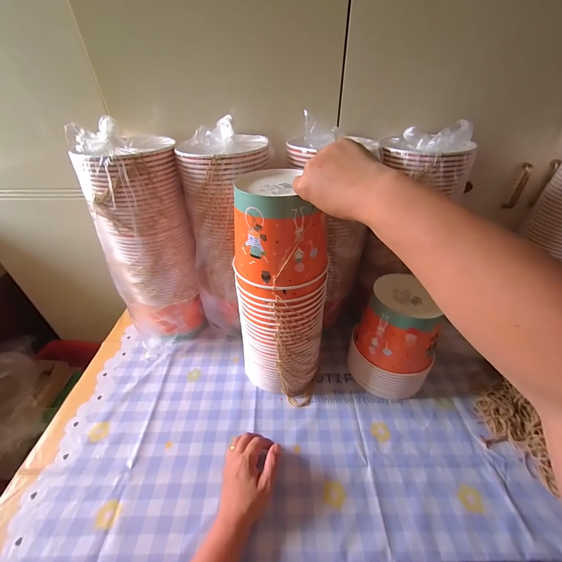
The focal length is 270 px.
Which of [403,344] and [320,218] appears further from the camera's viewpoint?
[403,344]

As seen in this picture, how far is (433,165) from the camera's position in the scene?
44.5 cm

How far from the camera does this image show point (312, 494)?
431 mm

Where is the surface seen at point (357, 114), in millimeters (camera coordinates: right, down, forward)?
(171, -373, 598)

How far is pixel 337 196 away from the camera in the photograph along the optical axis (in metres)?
0.27

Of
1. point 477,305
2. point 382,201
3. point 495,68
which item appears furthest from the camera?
point 495,68

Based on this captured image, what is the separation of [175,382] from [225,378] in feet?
0.35

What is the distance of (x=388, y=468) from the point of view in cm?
46.2

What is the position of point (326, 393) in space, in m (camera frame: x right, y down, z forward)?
(0.096, 0.241, 0.572)

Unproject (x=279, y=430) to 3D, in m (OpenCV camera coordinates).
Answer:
(-0.004, 0.285, 0.509)

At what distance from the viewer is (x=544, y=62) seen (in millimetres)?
533

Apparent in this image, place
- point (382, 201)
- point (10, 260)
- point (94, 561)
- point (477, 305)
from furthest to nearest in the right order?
point (10, 260) → point (94, 561) → point (382, 201) → point (477, 305)

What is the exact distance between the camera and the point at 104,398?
0.56 metres

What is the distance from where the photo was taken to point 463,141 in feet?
1.47

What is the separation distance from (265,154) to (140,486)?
59.2 centimetres

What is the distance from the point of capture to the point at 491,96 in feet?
1.98

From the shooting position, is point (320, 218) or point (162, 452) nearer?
point (320, 218)

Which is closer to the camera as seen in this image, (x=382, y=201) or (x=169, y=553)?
(x=382, y=201)

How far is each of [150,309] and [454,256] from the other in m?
0.59

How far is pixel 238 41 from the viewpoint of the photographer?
0.57 m

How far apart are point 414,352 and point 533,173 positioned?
528 millimetres

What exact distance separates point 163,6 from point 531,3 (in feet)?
2.35

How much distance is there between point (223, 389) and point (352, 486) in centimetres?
29.9
